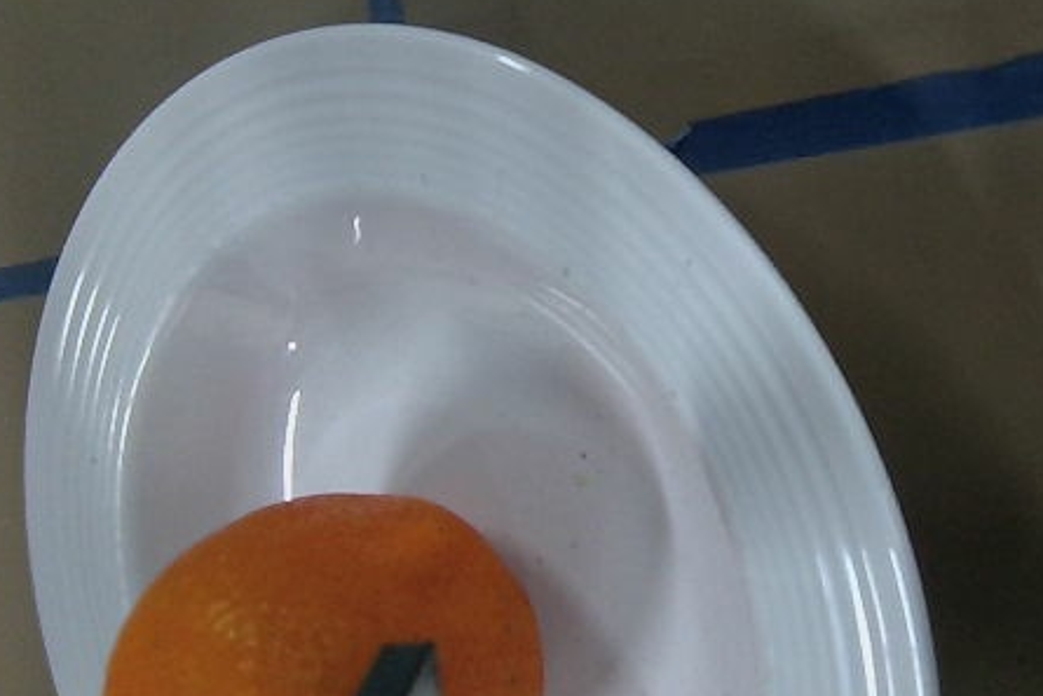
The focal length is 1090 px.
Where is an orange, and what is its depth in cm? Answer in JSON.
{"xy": [240, 659], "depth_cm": 17.3}
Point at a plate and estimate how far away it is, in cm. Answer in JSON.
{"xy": [380, 261], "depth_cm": 21.4}
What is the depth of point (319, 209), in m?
0.212
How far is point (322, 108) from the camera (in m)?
0.202
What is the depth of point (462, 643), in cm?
19.1
